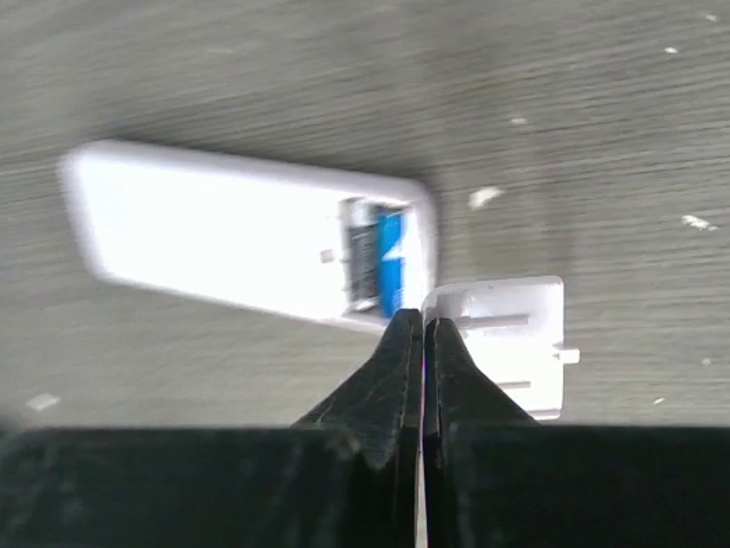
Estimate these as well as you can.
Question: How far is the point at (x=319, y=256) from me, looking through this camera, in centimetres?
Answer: 20.2

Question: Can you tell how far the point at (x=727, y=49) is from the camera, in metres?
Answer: 0.142

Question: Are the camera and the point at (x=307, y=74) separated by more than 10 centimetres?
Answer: Yes.

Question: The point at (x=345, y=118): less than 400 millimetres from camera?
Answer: Yes.

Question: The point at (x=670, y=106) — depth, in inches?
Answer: 6.0

